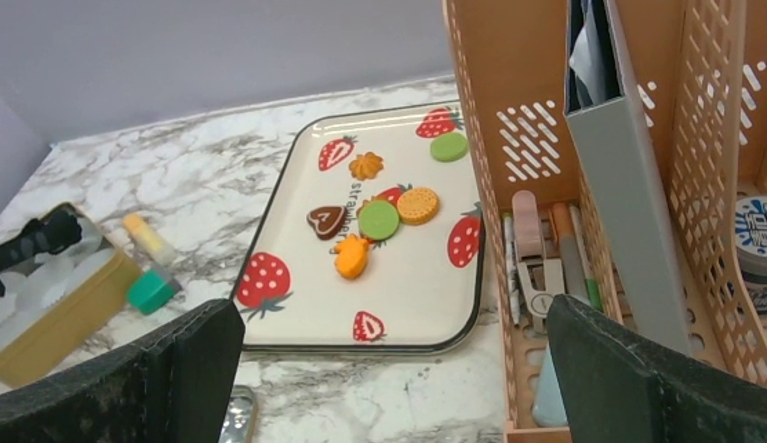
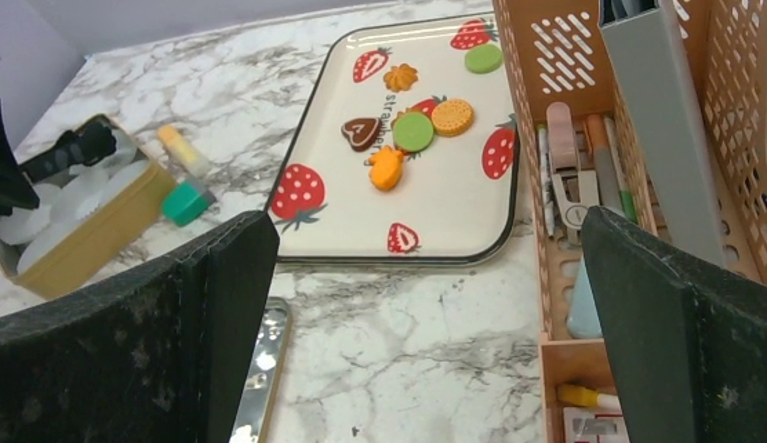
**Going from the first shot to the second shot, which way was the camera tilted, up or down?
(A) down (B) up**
A

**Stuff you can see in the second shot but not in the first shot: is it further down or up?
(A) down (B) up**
A

